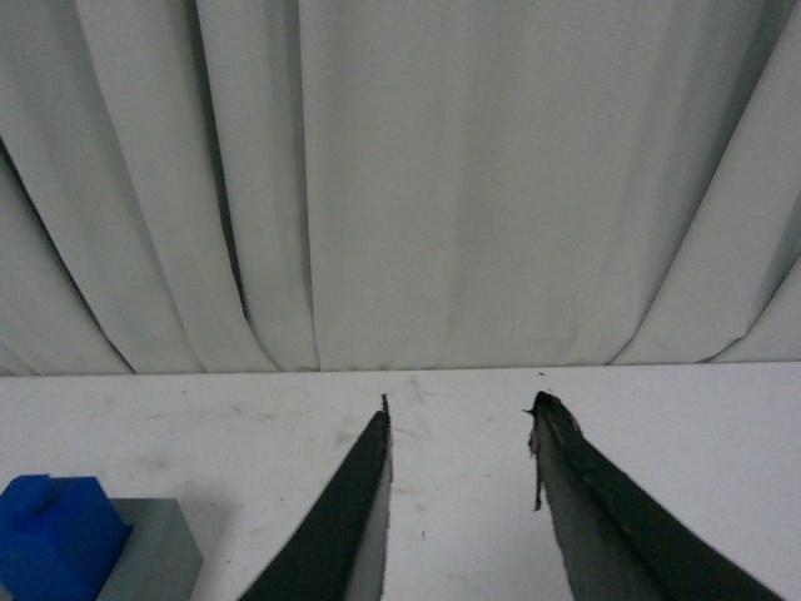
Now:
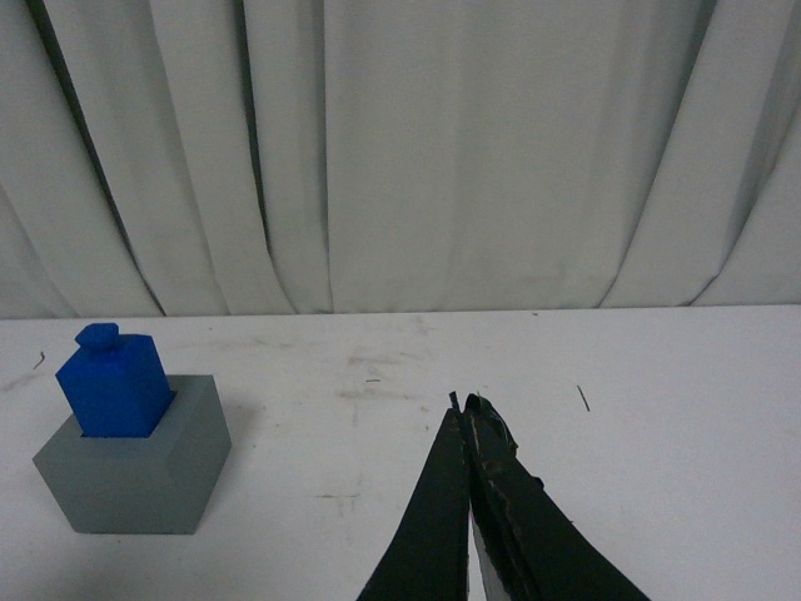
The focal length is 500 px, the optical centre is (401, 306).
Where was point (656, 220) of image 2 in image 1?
[681, 285]
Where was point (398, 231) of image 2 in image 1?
[392, 294]
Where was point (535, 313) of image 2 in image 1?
[541, 372]
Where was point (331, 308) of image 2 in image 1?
[317, 366]
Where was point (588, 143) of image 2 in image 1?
[610, 206]
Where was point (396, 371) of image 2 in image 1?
hidden
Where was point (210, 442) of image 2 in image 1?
[175, 576]
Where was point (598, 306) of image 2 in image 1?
[610, 363]
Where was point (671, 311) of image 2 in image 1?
[689, 369]
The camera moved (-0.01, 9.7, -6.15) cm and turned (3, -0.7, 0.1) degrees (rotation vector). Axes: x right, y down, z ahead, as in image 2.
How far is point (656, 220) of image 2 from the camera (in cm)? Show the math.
Same point in image 1: (681, 285)
Lens distortion: small
With the camera's turn undone = (681, 285) rotated by (-3, 0.7, -0.1) degrees = (689, 311)
Disparity in y = 311 - 220 = 91 px
Pixels from centre = 311 - 306 = 5 px
Depth = (focal length * move down - pixels from centre * move ahead) / disparity = (500 * 9.7 - 5 * (-6.15)) / 91 = (4850 - (-30.75)) / 91 = 4880.75 / 91 = 53.6 cm
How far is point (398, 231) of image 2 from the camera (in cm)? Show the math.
Same point in image 1: (392, 294)
Lens distortion: small
With the camera's turn undone = (392, 294) rotated by (-3, 0.7, -0.1) degrees = (398, 320)
Disparity in y = 320 - 231 = 89 px
Pixels from centre = 320 - 306 = 14 px
Depth = (focal length * move down - pixels from centre * move ahead) / disparity = (500 * 9.7 - 14 * (-6.15)) / 89 = (4850 - (-86.1)) / 89 = 4936.1 / 89 = 55.5 cm
